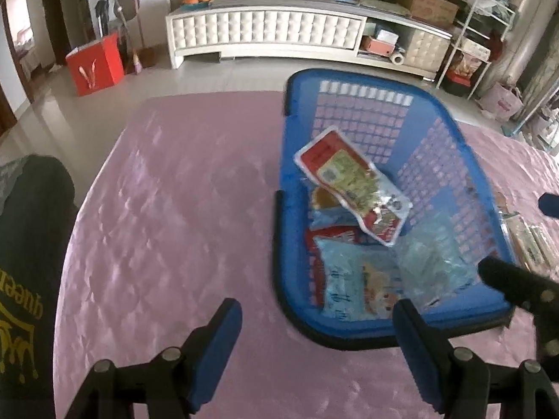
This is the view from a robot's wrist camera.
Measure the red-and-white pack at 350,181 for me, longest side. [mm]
approximately 141 mm
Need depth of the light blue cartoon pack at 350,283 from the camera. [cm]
approximately 22.0 cm
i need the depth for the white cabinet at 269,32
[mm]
approximately 1122 mm
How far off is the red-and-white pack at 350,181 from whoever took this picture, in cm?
approximately 28.0 cm
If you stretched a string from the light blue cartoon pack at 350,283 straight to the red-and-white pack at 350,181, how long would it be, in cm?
approximately 11.6 cm
